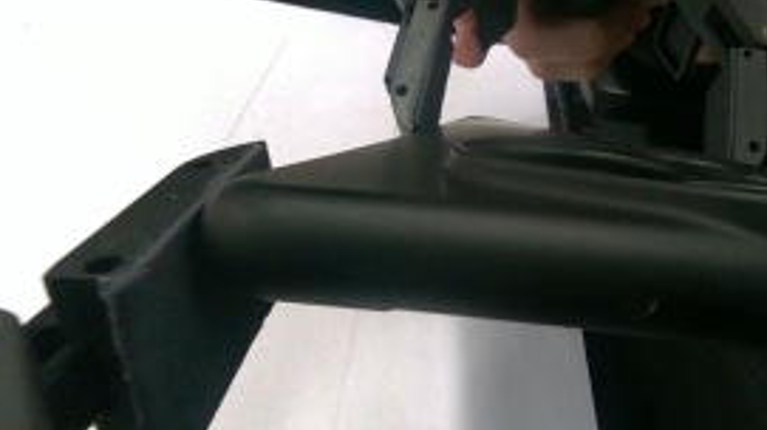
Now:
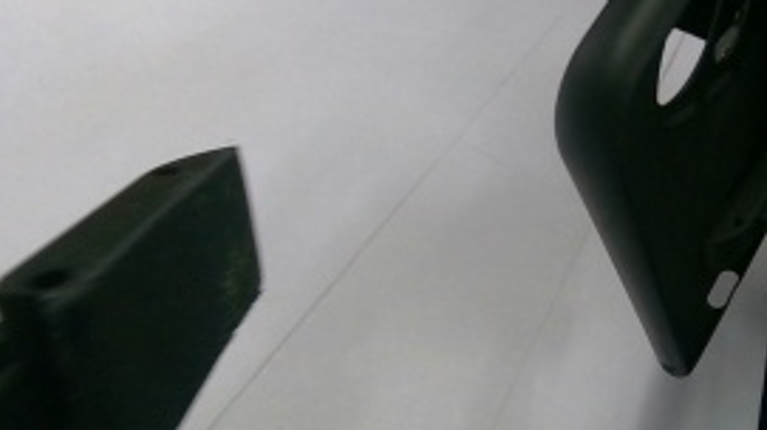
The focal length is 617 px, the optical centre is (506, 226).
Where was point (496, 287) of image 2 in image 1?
[284, 338]
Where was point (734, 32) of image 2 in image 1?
moved
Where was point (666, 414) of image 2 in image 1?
[501, 403]
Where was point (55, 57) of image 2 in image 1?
out of view
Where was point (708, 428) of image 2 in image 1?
[546, 400]
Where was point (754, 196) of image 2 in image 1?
moved
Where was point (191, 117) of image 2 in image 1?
out of view
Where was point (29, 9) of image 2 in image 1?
out of view
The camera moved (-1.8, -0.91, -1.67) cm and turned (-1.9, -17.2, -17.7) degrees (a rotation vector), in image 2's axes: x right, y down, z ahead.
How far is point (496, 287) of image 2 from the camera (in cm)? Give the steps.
Same point in image 1: (284, 338)
Lens distortion: small
Without the rotation = (284, 338) rotated by (1.9, 17.2, 17.7) degrees = (457, 270)
Shift in x = 457 - 496 = -39 px
Pixels from centre = 457 - 506 = -49 px
Depth = (focal length × move right - pixels from centre × move ahead) / shift = (617 × (-1.8) - (-49) × (-1.67)) / (-39) = (-1110.6 - 81.83) / (-39) = -1192.43 / (-39) = 30.6 cm
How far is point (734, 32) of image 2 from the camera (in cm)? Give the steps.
Same point in image 1: it moved, so can't triangulate
Estimated depth ≈ 15.4 cm
